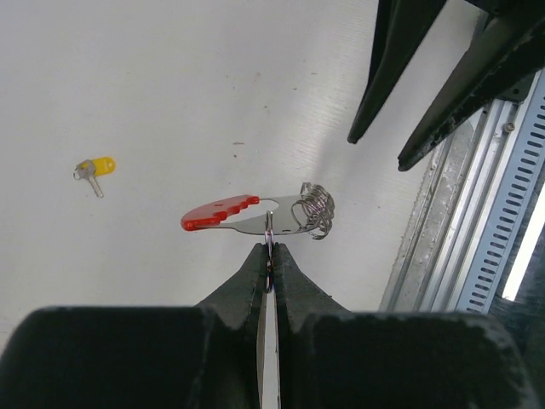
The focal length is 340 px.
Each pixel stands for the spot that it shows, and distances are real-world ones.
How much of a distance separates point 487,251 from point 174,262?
1.299 ft

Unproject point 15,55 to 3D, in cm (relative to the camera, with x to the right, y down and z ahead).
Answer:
(-34.6, -20.5, 44.5)

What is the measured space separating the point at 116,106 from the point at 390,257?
0.404 metres

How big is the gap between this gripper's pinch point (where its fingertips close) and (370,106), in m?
0.073

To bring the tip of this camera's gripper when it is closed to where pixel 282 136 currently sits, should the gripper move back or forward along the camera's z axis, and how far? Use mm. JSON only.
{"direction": "forward", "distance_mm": 271}

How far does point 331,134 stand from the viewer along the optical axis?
415 millimetres

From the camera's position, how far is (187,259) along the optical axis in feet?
1.435

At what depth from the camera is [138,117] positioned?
434 millimetres

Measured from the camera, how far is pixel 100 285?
450 millimetres

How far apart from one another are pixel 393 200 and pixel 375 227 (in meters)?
0.040

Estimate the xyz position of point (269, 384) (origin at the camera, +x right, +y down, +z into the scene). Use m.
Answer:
(-0.001, 0.061, 0.115)

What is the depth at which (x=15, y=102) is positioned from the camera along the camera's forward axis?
0.448 meters

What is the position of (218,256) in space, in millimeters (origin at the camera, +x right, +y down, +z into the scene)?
(-71, 63, 434)

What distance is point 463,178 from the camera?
0.406 m

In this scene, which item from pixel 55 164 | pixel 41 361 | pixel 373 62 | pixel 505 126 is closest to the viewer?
pixel 41 361

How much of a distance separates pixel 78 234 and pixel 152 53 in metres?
0.261

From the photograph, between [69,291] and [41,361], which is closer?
[41,361]

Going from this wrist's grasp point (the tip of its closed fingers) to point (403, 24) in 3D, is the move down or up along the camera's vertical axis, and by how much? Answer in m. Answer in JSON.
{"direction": "up", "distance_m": 0.082}

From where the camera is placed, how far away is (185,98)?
1.405 ft

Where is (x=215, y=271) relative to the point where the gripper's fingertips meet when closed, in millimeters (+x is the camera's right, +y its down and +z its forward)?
(-74, 65, 286)

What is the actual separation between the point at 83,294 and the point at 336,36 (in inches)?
18.64

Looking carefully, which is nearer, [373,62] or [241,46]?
[373,62]

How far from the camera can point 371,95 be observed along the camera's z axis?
0.135 m

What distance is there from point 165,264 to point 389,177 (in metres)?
0.308

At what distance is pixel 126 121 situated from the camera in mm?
436

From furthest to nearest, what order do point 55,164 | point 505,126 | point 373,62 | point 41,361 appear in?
point 55,164, point 505,126, point 373,62, point 41,361

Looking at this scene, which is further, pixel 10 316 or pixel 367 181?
pixel 10 316
